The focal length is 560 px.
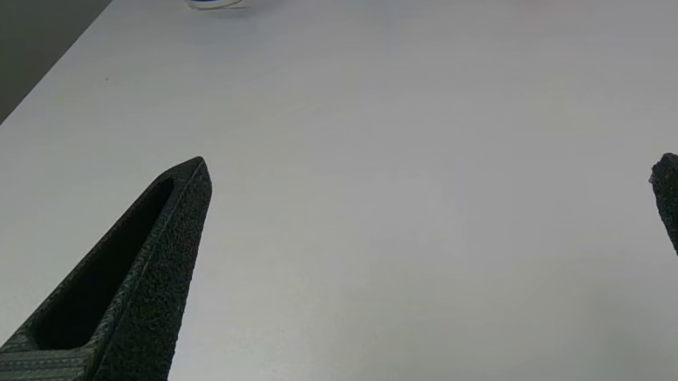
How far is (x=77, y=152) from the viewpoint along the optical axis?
0.38m

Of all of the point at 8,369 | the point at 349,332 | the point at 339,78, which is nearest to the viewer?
the point at 8,369

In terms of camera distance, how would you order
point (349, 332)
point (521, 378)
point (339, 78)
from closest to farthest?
point (521, 378) → point (349, 332) → point (339, 78)

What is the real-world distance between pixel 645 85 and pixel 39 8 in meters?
0.79

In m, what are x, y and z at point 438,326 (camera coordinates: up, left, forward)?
(-0.060, -0.044, 0.245)

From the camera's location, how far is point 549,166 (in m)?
0.31

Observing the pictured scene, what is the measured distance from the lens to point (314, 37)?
1.530ft

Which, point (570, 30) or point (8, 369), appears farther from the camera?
point (570, 30)

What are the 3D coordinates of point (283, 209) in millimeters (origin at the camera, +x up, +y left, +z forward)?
(-11, 30, 315)

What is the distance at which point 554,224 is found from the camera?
280 millimetres

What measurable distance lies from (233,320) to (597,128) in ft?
0.79

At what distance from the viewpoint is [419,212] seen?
30.0 cm

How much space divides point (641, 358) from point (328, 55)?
31.3cm

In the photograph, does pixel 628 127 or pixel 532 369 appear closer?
pixel 532 369

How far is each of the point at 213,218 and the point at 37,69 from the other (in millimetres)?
725

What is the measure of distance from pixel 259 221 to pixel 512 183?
14.1 centimetres

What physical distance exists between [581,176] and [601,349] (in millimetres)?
112

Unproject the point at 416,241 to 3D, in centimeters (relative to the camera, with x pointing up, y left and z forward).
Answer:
(-2.6, -4.0, 28.5)

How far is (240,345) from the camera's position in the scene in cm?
25.3

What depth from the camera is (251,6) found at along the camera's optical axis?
0.53 meters

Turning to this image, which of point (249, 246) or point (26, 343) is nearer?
point (26, 343)

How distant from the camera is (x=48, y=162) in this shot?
0.38 metres

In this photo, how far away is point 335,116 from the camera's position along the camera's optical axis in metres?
0.38
